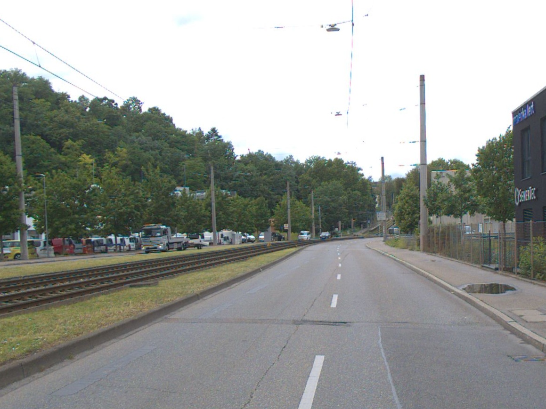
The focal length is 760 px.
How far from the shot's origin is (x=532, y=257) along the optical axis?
20.6 m

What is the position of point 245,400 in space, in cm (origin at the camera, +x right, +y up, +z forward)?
(-25, -171, 699)

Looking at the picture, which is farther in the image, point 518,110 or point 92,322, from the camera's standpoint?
point 518,110

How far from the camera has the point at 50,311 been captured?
602 inches

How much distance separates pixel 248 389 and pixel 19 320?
22.4ft

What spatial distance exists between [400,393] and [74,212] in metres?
66.5

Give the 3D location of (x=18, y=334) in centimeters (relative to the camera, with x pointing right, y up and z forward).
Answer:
(-363, -179, 1129)

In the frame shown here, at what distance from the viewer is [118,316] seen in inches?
520

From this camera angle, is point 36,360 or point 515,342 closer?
point 36,360

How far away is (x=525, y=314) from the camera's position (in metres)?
13.2

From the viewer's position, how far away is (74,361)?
9324mm

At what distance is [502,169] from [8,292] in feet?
135

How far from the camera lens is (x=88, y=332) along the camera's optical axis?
35.5 ft

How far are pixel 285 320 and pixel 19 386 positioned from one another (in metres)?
6.17

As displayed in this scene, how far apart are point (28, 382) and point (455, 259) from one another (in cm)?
2932

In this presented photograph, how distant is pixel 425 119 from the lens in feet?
183

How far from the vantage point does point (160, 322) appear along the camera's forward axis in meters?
13.2

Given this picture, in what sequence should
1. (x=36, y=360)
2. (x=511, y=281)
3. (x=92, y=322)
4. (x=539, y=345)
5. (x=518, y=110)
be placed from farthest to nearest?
(x=518, y=110)
(x=511, y=281)
(x=92, y=322)
(x=539, y=345)
(x=36, y=360)

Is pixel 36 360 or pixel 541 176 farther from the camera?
pixel 541 176

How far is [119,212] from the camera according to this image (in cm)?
8022

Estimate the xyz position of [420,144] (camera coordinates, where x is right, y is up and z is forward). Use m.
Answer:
(10.93, 4.25, 55.93)

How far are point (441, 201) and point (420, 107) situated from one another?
1085cm

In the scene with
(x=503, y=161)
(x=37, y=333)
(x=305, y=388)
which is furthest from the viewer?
(x=503, y=161)
